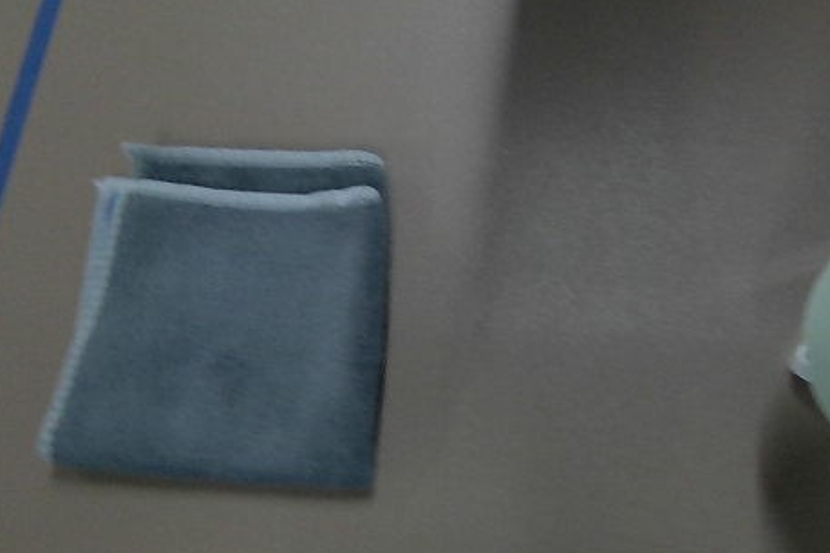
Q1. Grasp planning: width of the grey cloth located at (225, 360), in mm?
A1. 122 mm

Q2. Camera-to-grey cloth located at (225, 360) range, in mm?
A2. 321 mm

